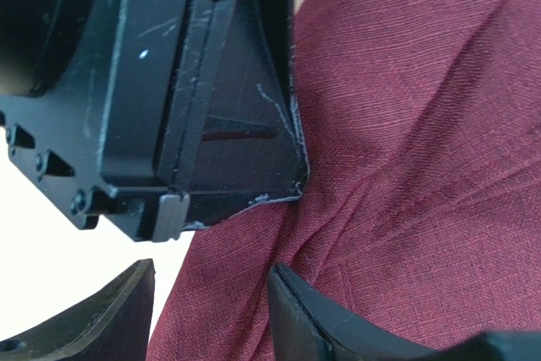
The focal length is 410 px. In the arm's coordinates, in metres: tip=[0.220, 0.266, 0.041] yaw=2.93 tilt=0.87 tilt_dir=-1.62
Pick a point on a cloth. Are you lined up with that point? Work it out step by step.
Cloth: pixel (449, 230)
Going straight down, the gripper lands at: (218, 265)
Gap right in the picture ≈ 0.091 m
Gap up in the picture ≈ 0.014 m
Picture right, in the arm's axes = (cos(yaw), sin(yaw)) = (cos(2.93), sin(2.93)) = (-0.978, 0.210)
Picture up, in the arm's axes = (-sin(yaw), cos(yaw)) = (-0.210, -0.978)
Move = gap right * picture right + gap up * picture up = 0.091 * (-0.978, 0.210) + 0.014 * (-0.210, -0.978) = (-0.092, 0.005) m
Goal = tip + move = (0.220, 0.266) + (-0.092, 0.005) = (0.128, 0.271) m
Distance to move = sqrt((-0.092)^2 + 0.005^2) = 0.092 m
Lined up (within 0.02 m)? 0.092 >= 0.02, so no
